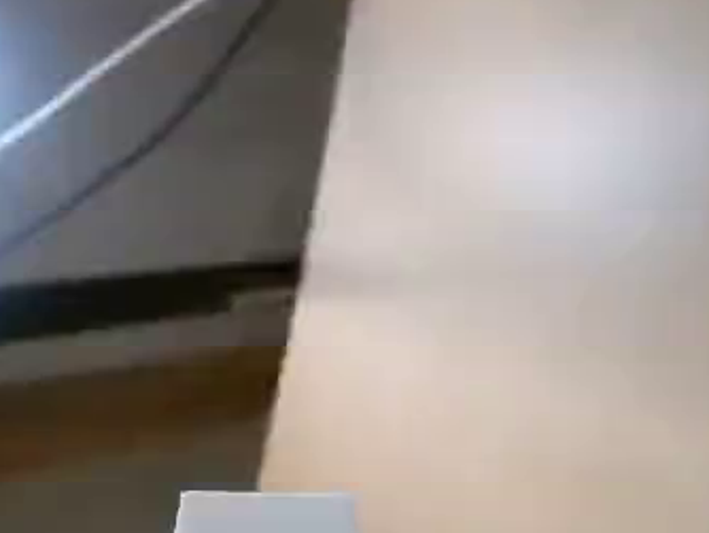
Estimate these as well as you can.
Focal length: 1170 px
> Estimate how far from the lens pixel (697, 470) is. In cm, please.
34.9
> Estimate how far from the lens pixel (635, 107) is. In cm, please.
36.9
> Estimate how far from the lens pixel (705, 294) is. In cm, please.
34.6
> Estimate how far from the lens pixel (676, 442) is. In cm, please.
35.8
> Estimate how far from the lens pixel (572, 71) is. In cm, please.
39.3
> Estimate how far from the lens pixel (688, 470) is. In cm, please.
35.2
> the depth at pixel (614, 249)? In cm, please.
38.3
